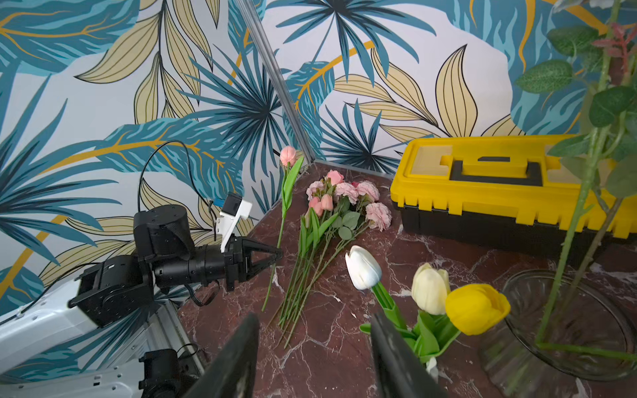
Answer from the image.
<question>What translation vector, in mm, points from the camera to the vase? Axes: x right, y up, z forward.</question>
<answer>[272, -208, 283]</answer>
